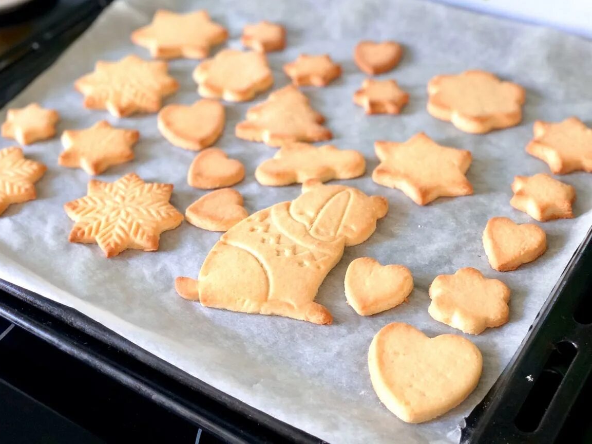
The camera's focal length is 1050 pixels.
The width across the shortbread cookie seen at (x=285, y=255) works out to 7.9 centimetres.
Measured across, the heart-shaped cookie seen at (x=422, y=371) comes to 6.0 centimetres.
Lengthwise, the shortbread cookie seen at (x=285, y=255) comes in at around 13.3 centimetres.
